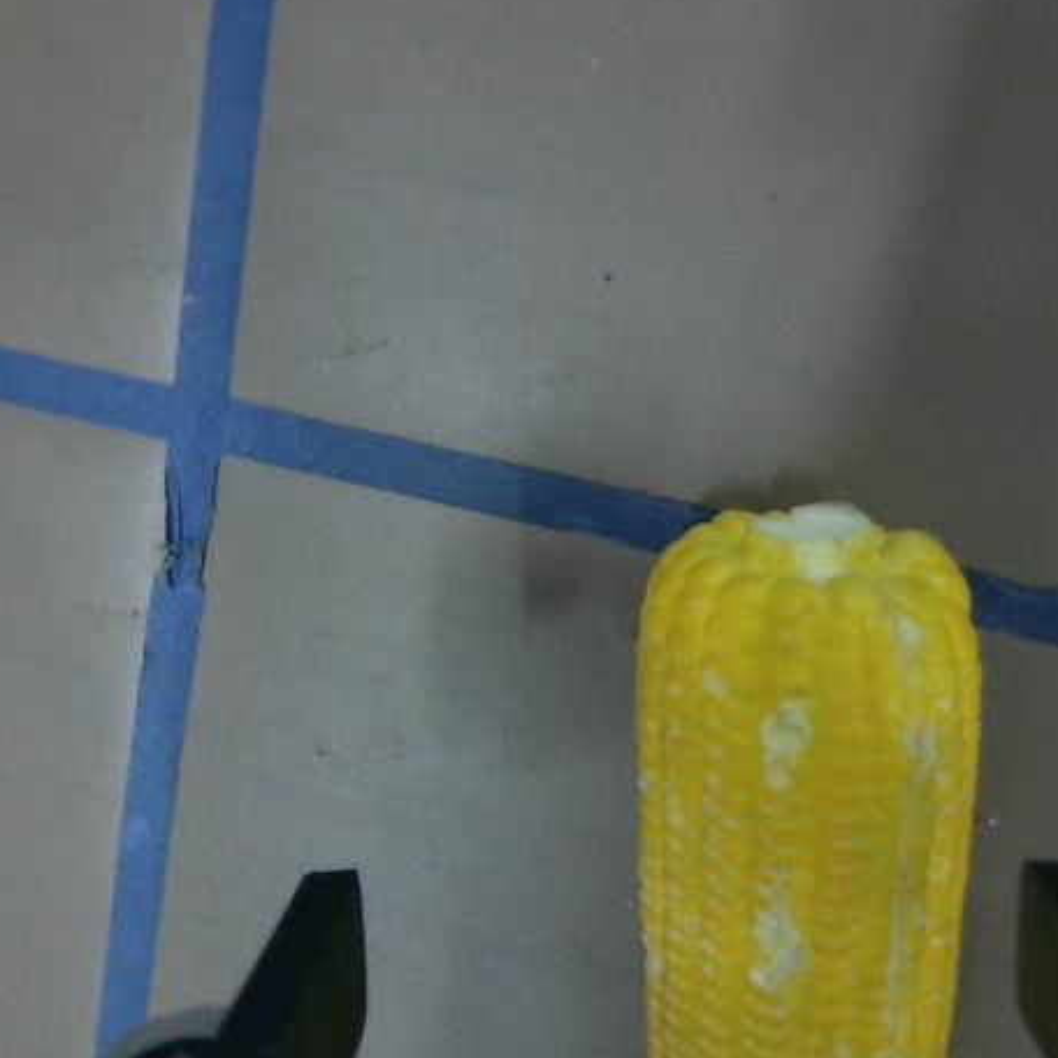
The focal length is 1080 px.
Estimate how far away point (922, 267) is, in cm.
17.0
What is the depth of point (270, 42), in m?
0.170
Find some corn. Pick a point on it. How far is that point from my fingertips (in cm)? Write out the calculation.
Where the fingertips would meet: pixel (681, 893), depth ≈ 16.0 cm
Corn: pixel (810, 676), depth ≈ 14.0 cm
Ahead = object depth - fingertip depth = 14.0 - 16.0 = -2.0 cm
Right of the fingertips ≈ 1.5 cm
Down from the fingertips ≈ -3.6 cm
Total distance = sqrt(ahead^2 + right^2 + down^2) = sqrt((-2.0)^2 + 1.5^2 + (-3.6)^2) = 4.4 cm
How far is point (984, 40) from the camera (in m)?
0.162
